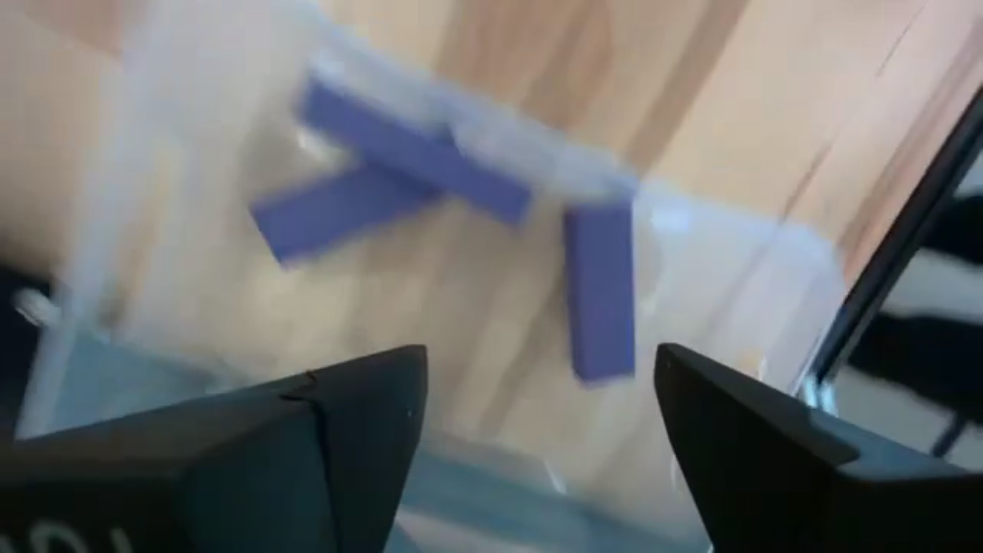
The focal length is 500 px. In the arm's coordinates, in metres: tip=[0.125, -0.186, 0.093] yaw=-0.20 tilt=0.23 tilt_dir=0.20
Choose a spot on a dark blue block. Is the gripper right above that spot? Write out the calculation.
Dark blue block: pixel (595, 223)
Going straight down, the gripper lands at: (468, 265)
Gap right in the image ≈ 0.049 m
Gap up in the image ≈ 0.018 m
Image right, in the arm's axes = (cos(yaw), sin(yaw)) = (cos(-0.20), sin(-0.20)) = (0.980, -0.199)
Image up, in the arm's axes = (-sin(yaw), cos(yaw)) = (0.199, 0.980)
Move = gap right * image right + gap up * image up = 0.049 * (0.980, -0.199) + 0.018 * (0.199, 0.980) = (0.052, 0.008) m
Goal = tip + move = (0.125, -0.186) + (0.052, 0.008) = (0.177, -0.178) m
Distance to move = sqrt(0.052^2 + 0.008^2) = 0.053 m
Lined up (within 0.02 m)? 0.053 >= 0.02, so no
